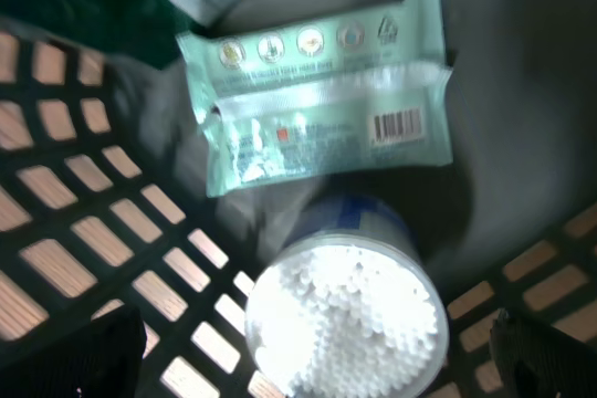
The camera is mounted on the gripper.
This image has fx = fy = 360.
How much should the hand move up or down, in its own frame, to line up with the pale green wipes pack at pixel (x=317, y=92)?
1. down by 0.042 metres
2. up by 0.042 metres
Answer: 2. up by 0.042 metres
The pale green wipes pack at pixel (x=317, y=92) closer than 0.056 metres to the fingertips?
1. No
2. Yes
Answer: 1. No
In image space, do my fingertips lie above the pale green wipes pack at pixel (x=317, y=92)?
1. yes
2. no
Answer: 2. no
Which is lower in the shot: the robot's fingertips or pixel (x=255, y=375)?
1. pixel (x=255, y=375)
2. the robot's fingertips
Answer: 1. pixel (x=255, y=375)
